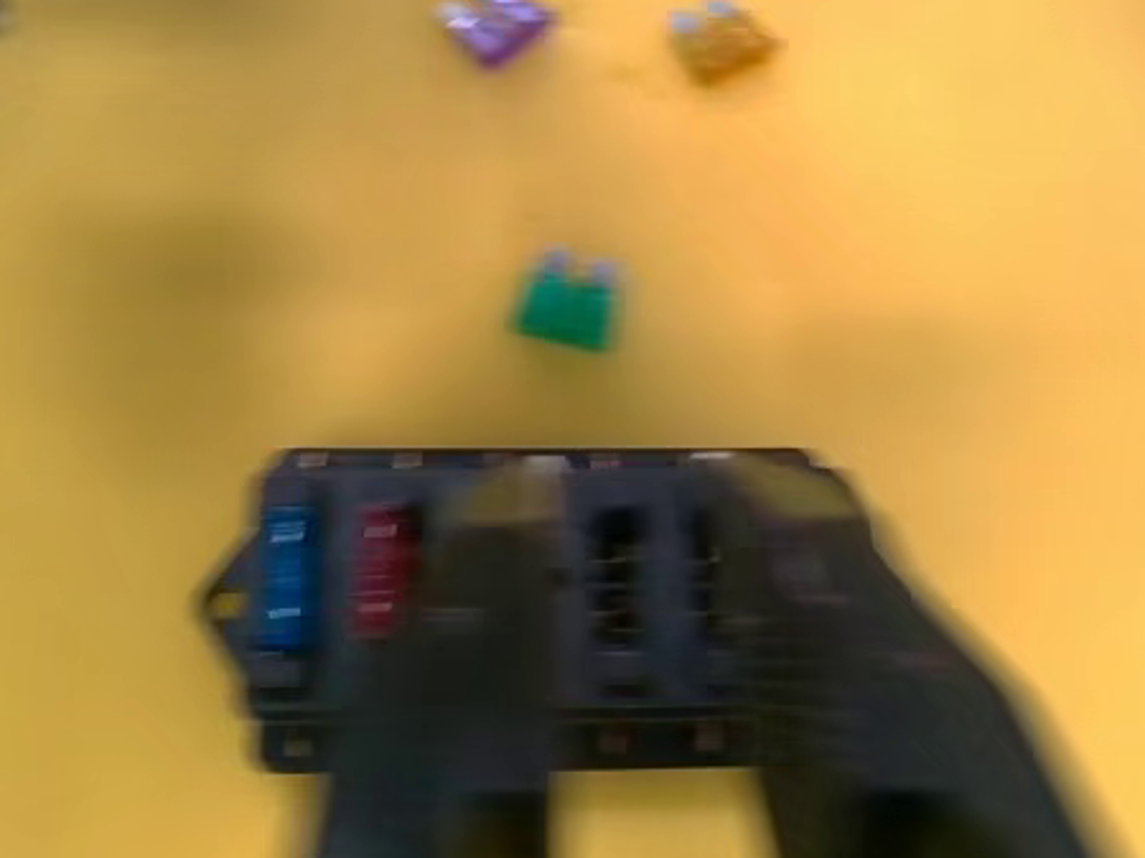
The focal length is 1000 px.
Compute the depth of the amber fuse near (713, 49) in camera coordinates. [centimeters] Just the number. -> 20.6
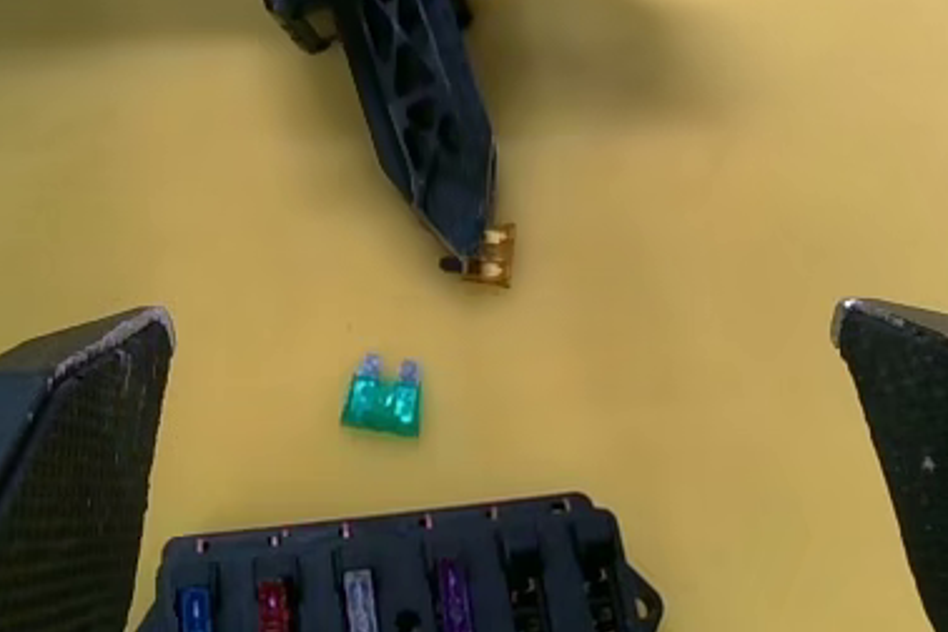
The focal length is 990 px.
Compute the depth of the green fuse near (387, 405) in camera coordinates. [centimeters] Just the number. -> 22.8
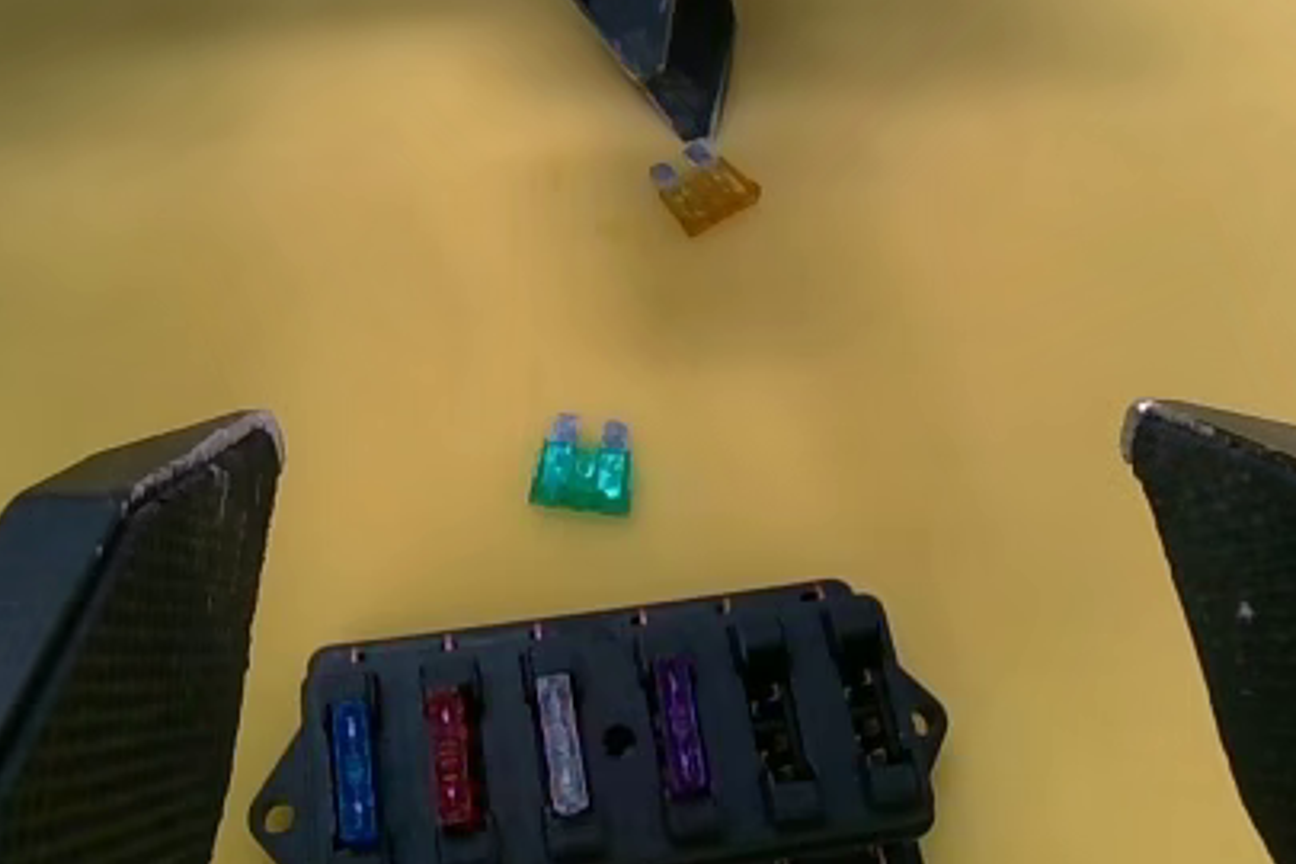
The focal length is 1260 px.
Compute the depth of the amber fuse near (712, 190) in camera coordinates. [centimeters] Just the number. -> 26.4
